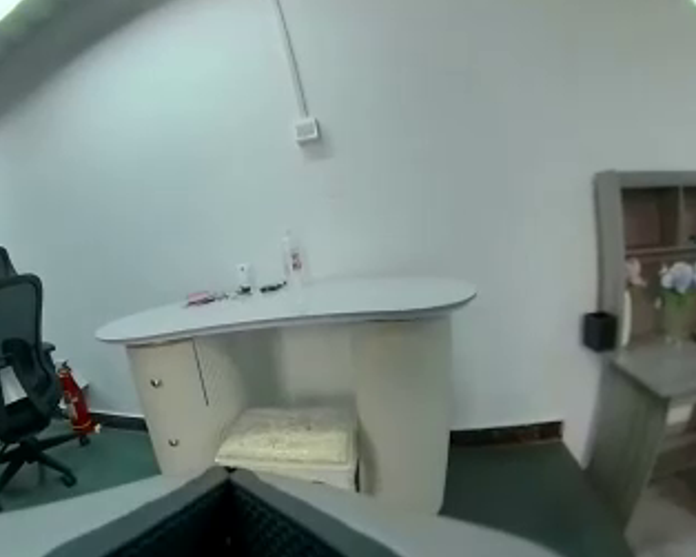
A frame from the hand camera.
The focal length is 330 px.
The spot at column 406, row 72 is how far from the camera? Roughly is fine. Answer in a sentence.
The camera is separated from the spot at column 406, row 72 by 117 cm.
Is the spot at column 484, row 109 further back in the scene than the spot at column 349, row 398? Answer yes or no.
No
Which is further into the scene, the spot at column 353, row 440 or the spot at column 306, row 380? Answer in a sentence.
Of the two, the spot at column 353, row 440 and the spot at column 306, row 380, the farther is the spot at column 306, row 380.
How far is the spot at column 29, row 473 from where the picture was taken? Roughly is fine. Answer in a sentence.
From the viewpoint of this photo, the spot at column 29, row 473 is 97 cm away.
